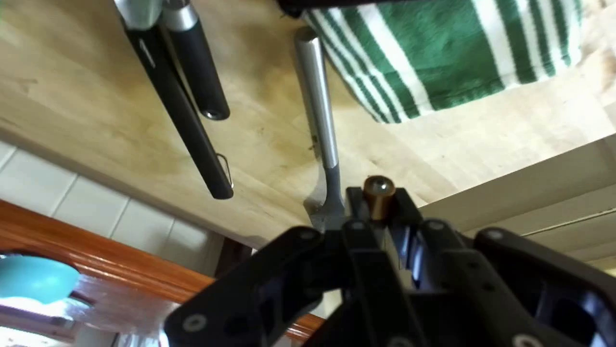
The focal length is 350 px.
(1) Range to pixel <178, 208>, in centimeters? Reply in plain English.
Solution: It's 54.9 cm away.
(2) which of pixel <483, 163> and pixel <390, 47> does the camera see from farther away
Reply in plain English.
Solution: Pixel <483, 163> is more distant.
(3) Pixel <64, 326> is further than pixel <396, 44> by how much, in centimeters? Reply in plain English.
Solution: Something like 257.7 cm.
(4) Work out which of pixel <6, 295> and pixel <532, 213> is closer to the camera. Reply in plain English.
Solution: Pixel <6, 295> is in front.
